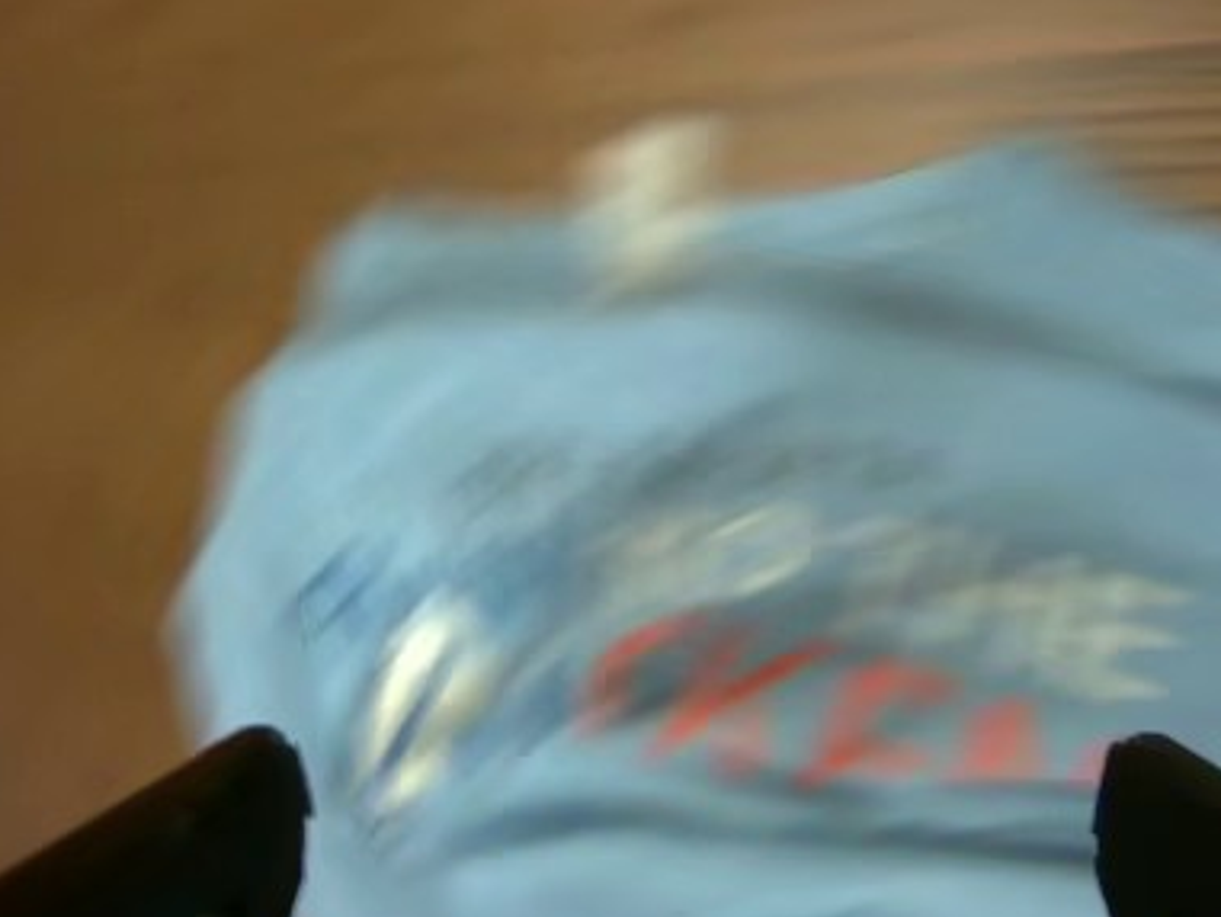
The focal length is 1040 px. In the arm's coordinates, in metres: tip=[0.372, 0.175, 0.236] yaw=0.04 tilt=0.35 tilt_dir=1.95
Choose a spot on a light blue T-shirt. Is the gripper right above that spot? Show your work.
Light blue T-shirt: at (713, 575)
Going straight down, the gripper lands at: (795, 439)
Offset right in the image ≈ -0.027 m
Offset up in the image ≈ -0.047 m
Image right, in the arm's axes = (cos(yaw), sin(yaw)) = (cos(0.04), sin(0.04)) = (0.999, 0.040)
Image up, in the arm's axes = (-sin(yaw), cos(yaw)) = (-0.040, 0.999)
Move = offset right · image right + offset up · image up = -0.027 · (0.999, 0.040) + (-0.047) · (-0.040, 0.999) = (-0.025, -0.048) m
Goal = tip + move = (0.372, 0.175) + (-0.025, -0.048) = (0.347, 0.127) m
Distance to move = √((-0.025)² + (-0.048)²) = 0.054 m
Lined up (within 0.02 m)? 0.054 ≥ 0.02, so no
